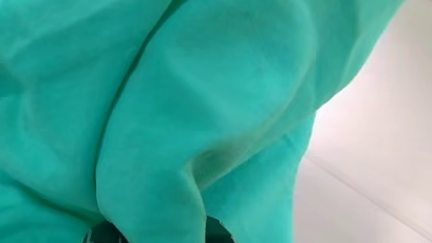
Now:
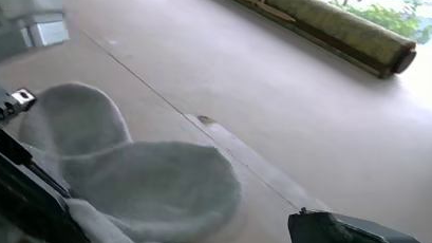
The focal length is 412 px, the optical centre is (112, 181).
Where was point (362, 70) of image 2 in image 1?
out of view
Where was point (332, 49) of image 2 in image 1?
out of view
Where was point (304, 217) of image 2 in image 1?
on the gripper
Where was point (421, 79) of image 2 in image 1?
out of view
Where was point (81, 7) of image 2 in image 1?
out of view
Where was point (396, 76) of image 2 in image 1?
out of view
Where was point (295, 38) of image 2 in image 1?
out of view
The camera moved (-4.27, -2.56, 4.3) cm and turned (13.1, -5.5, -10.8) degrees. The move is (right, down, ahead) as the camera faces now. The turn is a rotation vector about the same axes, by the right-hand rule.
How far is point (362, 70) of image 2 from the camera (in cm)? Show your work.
Same point in image 1: out of view, so can't triangulate
Estimated depth ≈ 40.8 cm
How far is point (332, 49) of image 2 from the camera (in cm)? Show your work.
Same point in image 1: out of view, so can't triangulate
Estimated depth ≈ 43.4 cm
